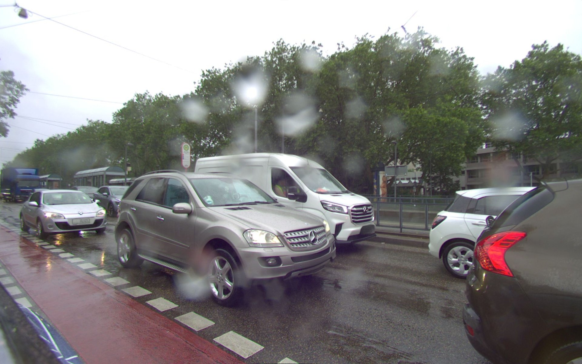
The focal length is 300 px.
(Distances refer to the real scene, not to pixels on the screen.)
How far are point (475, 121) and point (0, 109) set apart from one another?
5222 centimetres

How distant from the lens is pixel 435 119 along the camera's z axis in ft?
100

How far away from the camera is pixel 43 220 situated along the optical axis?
29.0ft

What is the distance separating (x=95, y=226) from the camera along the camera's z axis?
379 inches

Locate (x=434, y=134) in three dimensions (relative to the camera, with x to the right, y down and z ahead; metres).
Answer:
(16.99, -5.21, 34.81)

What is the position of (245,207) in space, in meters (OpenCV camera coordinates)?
(-0.57, 0.36, 4.16)

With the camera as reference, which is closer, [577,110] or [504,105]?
[577,110]

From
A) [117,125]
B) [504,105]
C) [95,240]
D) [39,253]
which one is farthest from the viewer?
[117,125]

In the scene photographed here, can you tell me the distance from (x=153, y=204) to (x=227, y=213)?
6.01 ft

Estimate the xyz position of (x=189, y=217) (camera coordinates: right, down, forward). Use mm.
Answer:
(-1371, 504, 4288)

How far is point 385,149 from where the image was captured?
106ft

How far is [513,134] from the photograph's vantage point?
4103cm

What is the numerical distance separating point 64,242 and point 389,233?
31.0 ft

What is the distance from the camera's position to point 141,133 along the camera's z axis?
55.0 metres

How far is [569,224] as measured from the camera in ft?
5.92

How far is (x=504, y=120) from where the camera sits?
4088 cm

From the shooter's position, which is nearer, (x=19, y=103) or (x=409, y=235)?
(x=409, y=235)

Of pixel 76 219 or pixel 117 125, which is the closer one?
pixel 76 219

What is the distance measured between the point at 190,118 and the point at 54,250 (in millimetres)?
39241

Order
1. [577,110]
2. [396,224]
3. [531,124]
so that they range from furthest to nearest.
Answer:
[531,124]
[577,110]
[396,224]

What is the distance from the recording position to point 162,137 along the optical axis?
52.7 m

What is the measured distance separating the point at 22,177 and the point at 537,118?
2504 inches

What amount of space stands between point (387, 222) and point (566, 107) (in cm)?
4420
